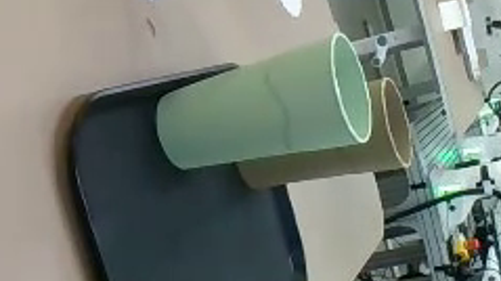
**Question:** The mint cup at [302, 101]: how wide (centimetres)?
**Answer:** 7.0cm.

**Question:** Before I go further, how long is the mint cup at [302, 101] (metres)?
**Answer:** 0.171m.

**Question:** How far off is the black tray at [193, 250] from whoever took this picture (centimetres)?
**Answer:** 62.1cm.

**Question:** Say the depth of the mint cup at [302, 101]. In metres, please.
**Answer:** 0.548m.

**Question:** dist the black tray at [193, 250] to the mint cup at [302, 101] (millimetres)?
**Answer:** 164mm.

